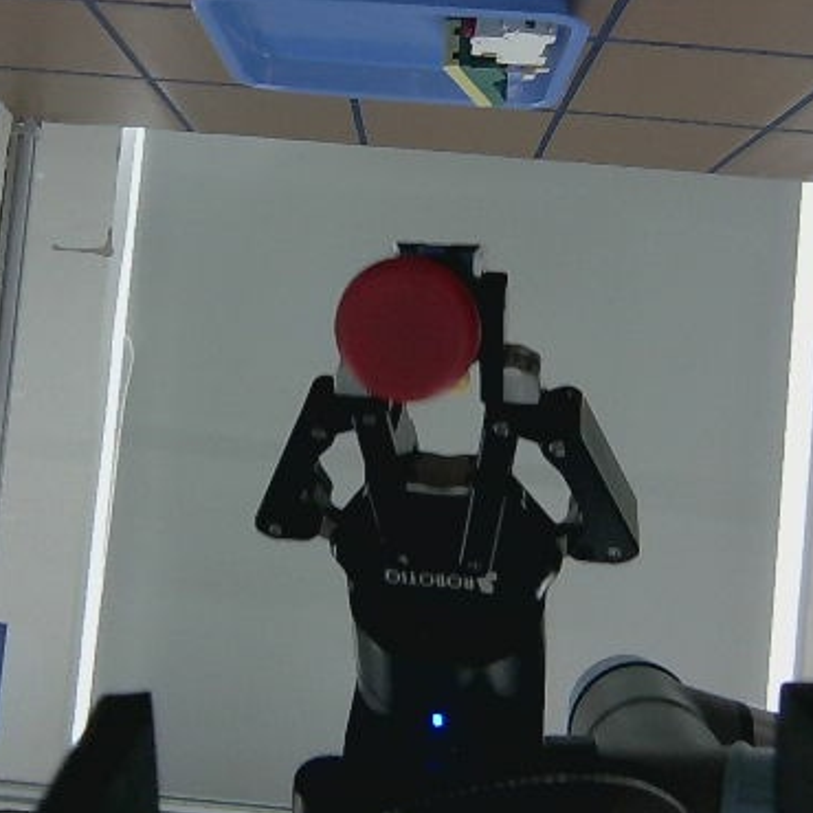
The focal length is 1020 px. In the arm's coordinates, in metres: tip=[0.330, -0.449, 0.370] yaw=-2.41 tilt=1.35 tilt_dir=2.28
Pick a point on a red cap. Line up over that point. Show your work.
Red cap: pixel (407, 313)
Spot straight below the gripper: above the image
Offset right in the image ≈ -0.014 m
Offset up in the image ≈ -0.188 m
Image right, in the arm's axes = (cos(yaw), sin(yaw)) = (cos(-2.41), sin(-2.41)) = (-0.744, -0.668)
Image up, in the arm's axes = (-sin(yaw), cos(yaw)) = (0.668, -0.744)
Move = offset right × image right + offset up × image up = -0.014 × (-0.744, -0.668) + (-0.188) × (0.668, -0.744) = (-0.115, 0.149) m
Target = tip + move = (0.330, -0.449) + (-0.115, 0.149) = (0.215, -0.300) m
Distance to move = √((-0.115)² + 0.149²) = 0.188 m
Already lined up (within 0.02 m)? 0.188 ≥ 0.02, so no
